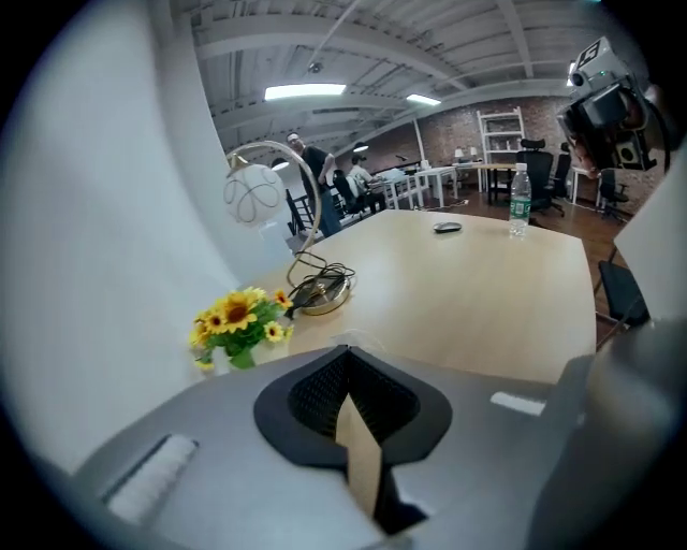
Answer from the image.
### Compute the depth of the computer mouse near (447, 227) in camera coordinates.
0.532m.

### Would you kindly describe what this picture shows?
A wide-angle view from a gripper shows a table with a lamp, yellow flowers, a mouse and a bottle, with people and desks in the room behind.

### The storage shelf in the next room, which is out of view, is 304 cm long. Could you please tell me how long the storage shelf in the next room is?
The storage shelf in the next room is 304 cm long.

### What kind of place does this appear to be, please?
An open-plan office or workshop

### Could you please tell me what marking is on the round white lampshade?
Curved, looping lines

